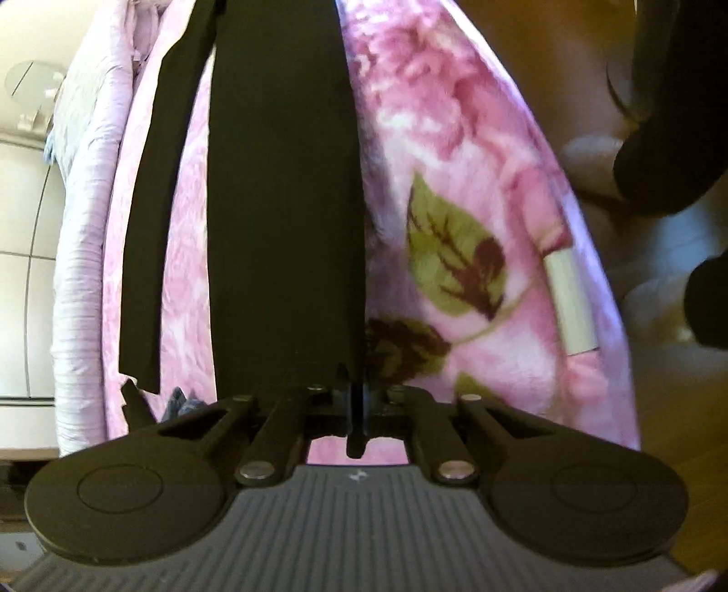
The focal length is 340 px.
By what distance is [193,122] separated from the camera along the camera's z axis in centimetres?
43.4

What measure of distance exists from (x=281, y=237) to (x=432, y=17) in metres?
0.228

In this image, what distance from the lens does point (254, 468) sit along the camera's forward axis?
62 millimetres

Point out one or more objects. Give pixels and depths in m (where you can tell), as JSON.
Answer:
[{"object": "pale lilac quilt", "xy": [87, 228]}, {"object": "black garment", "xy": [287, 205], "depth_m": 0.256}, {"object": "pink floral blanket", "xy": [455, 182]}]

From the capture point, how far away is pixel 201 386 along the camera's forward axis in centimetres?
35.0

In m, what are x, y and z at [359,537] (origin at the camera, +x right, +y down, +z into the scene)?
(-0.001, 0.038, 0.045)

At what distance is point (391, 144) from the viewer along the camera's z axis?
0.726 feet

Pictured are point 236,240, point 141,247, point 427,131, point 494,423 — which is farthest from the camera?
point 141,247

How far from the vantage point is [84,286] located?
60.6 centimetres

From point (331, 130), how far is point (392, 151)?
0.188ft

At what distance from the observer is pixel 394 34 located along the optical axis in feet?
0.737

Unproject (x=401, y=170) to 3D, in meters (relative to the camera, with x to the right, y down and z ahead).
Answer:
(0.026, -0.085, 0.216)

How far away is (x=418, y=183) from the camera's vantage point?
0.688ft

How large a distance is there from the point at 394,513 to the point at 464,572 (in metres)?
0.017

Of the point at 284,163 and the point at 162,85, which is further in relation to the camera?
the point at 162,85

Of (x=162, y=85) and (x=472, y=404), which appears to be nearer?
(x=472, y=404)

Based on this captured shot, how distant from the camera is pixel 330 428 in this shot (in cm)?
10.2

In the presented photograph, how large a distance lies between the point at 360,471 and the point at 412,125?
0.717ft
